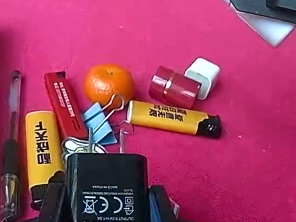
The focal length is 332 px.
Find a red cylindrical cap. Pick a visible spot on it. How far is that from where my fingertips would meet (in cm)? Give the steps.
Where the fingertips would meet: pixel (104, 203), depth ≈ 13.1 cm
Red cylindrical cap: pixel (174, 86), depth ≈ 26.8 cm
Forward = object depth − fingertip depth = 26.8 − 13.1 = 13.7 cm
Right of the fingertips ≈ 5.8 cm
Down from the fingertips ≈ -6.0 cm
Straight-line distance = √(forward² + right² + down²) = √(13.7² + 5.8² + (-6.0)²) = 16.0 cm
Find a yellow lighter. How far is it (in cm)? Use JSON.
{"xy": [42, 155], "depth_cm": 21.0}
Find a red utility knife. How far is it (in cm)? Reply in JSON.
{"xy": [64, 104], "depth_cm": 25.0}
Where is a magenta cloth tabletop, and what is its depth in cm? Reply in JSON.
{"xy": [270, 168], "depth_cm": 24.4}
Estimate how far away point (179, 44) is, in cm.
36.9
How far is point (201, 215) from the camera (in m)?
0.20
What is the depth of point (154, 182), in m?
0.22
